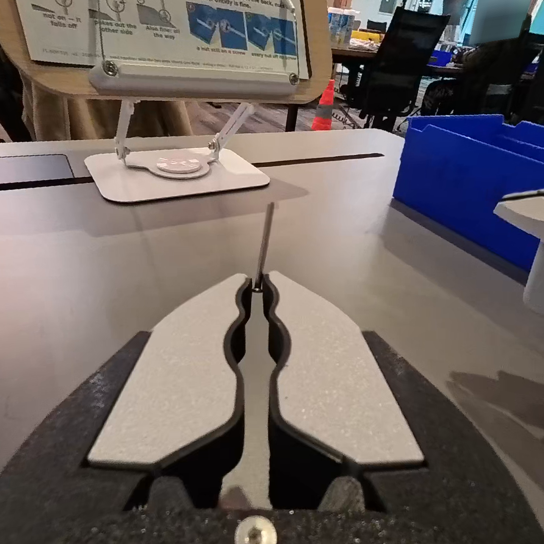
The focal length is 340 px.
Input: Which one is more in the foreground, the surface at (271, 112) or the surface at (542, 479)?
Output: surface at (542, 479)
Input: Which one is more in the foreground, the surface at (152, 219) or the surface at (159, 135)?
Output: surface at (152, 219)
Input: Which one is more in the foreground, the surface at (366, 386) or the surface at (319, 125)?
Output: surface at (366, 386)
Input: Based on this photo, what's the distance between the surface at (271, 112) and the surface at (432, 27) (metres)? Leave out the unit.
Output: 2.05
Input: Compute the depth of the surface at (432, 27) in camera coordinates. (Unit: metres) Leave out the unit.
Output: 2.61
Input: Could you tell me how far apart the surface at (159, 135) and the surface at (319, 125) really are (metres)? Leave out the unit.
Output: 0.81
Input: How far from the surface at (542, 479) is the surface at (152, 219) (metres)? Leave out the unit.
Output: 0.38
